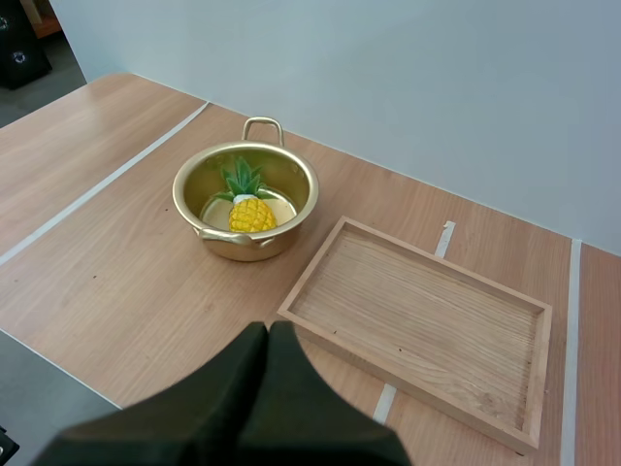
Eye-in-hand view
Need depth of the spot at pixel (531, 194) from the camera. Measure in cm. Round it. 50 cm
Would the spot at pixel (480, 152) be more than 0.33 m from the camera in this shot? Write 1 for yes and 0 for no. 1
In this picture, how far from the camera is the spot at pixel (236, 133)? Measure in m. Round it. 0.61 m
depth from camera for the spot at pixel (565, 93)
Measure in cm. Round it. 40 cm
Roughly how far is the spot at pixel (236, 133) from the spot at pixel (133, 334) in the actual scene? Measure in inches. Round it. 14 in
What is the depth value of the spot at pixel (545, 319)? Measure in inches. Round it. 16 in
